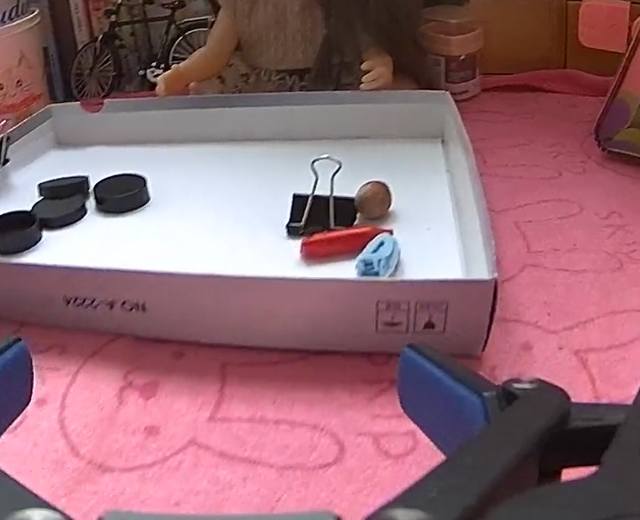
> Which is farther from the spot the photo was taken from, the small blue clip near [379, 257] or the spot at [462, 135]?
A: the small blue clip near [379, 257] B: the spot at [462, 135]
B: the spot at [462, 135]
> what depth is the black binder clip near [320, 206] at
A: 33 cm B: 59 cm
A: 33 cm
> What's the spatial distance between the brown nut-like ball near [375, 198] and the black binder clip near [320, 206] (cm)? A rough figure will do.
3 cm
> Compute the depth of the brown nut-like ball near [375, 198] in camera coordinates.
A: 33 cm B: 22 cm C: 51 cm
A: 33 cm
> I'd like the distance from the camera to the spot at [44, 81].
A: 79 cm B: 54 cm
B: 54 cm
> Depth check: which is nearer the camera, the spot at [74, 163] or the spot at [349, 212]?
A: the spot at [349, 212] B: the spot at [74, 163]
A: the spot at [349, 212]
